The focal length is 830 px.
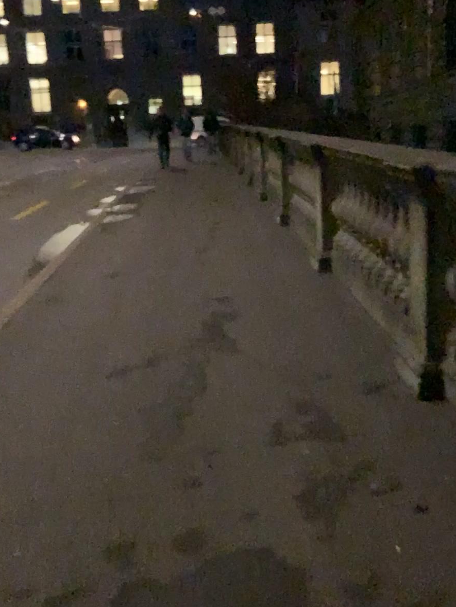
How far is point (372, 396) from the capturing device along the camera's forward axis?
3839 millimetres

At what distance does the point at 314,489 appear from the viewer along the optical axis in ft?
9.77

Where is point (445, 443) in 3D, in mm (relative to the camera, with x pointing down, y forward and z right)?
(553, 3233, 857)

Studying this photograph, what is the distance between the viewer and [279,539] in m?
2.64

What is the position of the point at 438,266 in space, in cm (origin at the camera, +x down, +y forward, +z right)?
(-17, 371, 94)

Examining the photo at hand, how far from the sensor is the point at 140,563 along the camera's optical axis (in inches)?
102

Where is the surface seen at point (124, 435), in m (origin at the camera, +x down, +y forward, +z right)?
(0.59, 3.68, -0.46)

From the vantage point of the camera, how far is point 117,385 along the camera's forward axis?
4396mm

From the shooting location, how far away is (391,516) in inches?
107

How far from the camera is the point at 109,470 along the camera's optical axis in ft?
10.9

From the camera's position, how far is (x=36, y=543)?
275 centimetres

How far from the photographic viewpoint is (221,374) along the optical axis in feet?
14.6
